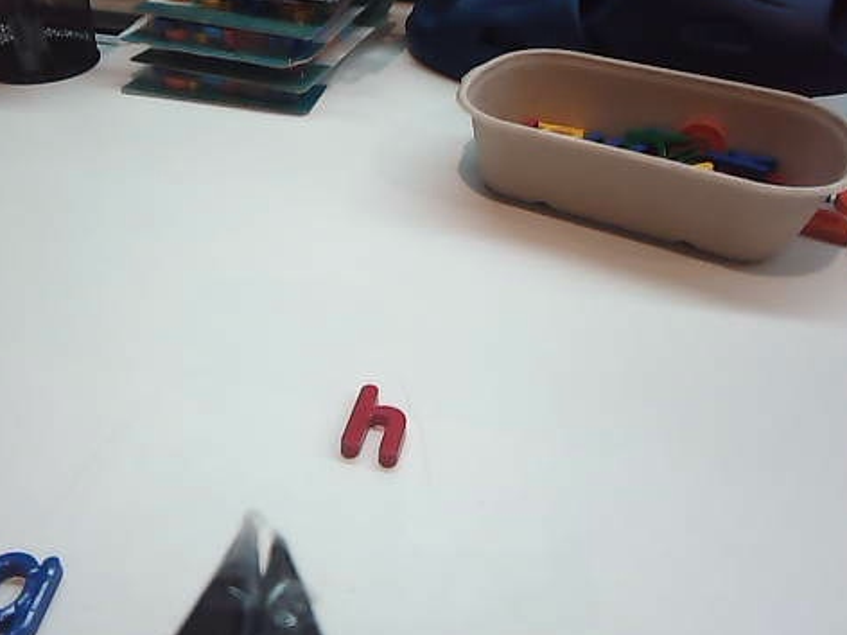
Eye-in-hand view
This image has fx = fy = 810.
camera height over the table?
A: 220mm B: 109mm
A
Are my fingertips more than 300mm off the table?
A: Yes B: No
B
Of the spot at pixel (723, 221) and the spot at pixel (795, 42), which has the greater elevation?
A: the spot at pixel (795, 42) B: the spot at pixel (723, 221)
A
